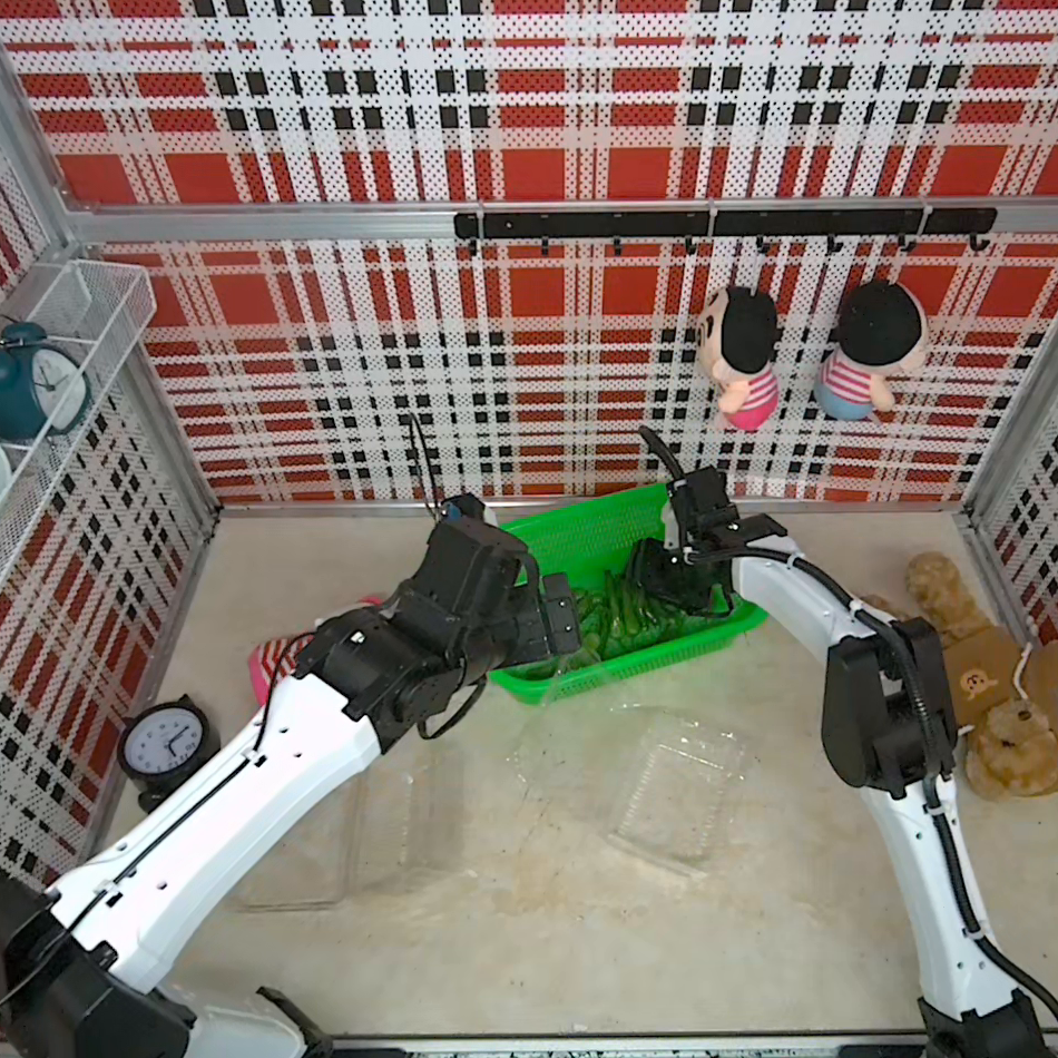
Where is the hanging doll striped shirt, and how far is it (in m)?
(881, 330), 0.940 m
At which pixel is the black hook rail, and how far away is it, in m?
(611, 226), 0.898 m
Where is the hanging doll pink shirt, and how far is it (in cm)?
(738, 325), 96.6 cm
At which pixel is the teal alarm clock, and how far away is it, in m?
(29, 388), 0.723 m
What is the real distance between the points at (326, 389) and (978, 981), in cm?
100.3
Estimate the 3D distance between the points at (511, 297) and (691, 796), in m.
0.645
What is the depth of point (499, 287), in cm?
100.8
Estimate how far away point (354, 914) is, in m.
0.862
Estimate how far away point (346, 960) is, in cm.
84.6
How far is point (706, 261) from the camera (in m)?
0.986
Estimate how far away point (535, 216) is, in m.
0.888
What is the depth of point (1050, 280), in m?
0.995
